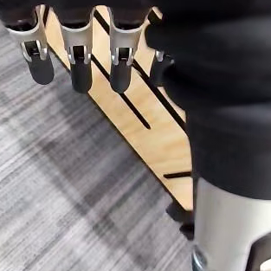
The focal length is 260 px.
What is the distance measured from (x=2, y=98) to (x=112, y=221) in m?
0.410

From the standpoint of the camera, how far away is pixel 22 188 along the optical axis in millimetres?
581

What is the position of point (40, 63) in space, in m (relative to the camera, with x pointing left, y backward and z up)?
(0.060, -0.163, 0.045)

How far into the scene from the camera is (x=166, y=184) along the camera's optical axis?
0.696m

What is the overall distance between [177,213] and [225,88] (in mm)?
707

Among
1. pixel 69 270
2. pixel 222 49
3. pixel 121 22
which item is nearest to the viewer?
pixel 222 49

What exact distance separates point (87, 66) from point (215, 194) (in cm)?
13.9

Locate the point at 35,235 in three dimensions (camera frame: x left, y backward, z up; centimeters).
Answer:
(22.8, -56.5, -22.8)

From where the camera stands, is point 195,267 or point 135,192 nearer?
point 195,267

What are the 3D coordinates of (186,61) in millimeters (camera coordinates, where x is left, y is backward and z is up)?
(-12, -64, 17)

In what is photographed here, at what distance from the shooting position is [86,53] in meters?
0.176

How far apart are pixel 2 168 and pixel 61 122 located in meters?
0.181

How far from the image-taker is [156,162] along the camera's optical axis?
65.8 cm

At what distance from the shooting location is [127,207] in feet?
2.202

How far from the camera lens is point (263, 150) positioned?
2.61 inches

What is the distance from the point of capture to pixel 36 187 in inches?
23.44

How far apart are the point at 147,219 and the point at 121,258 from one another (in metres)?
0.119

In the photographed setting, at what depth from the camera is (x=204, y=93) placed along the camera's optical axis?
0.217ft

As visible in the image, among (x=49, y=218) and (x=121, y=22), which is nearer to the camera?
(x=121, y=22)

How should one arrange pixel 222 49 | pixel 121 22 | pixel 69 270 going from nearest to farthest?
pixel 222 49
pixel 121 22
pixel 69 270

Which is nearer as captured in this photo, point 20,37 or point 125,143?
point 20,37

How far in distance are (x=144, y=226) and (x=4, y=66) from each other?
1.790 ft

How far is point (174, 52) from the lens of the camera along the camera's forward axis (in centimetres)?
6.6
